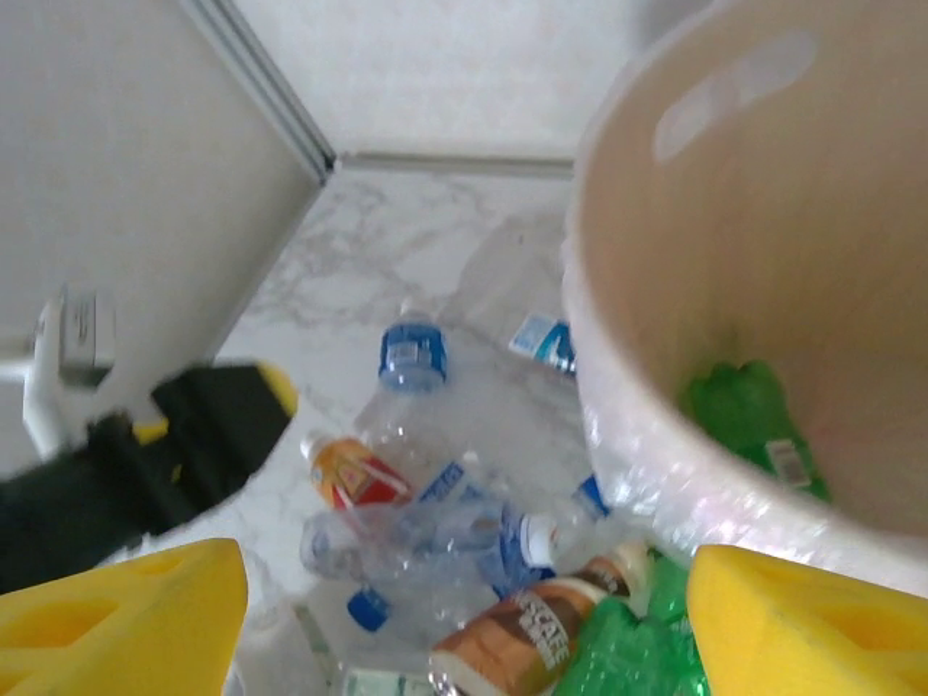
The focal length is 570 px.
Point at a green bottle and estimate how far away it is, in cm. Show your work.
Location: (735, 405)
Opposite edges: (711, 374), (821, 477)
Apparent size = √((821 − 711)² + (477 − 374)²) = 151 px
Actual size ≈ 9.5 cm
Distance = focal length × actual size ÷ apparent size = 570 × 9.5 ÷ 151 = 35.9 cm
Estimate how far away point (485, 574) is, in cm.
36.3
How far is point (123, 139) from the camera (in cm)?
63.7
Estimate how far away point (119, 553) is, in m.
0.250
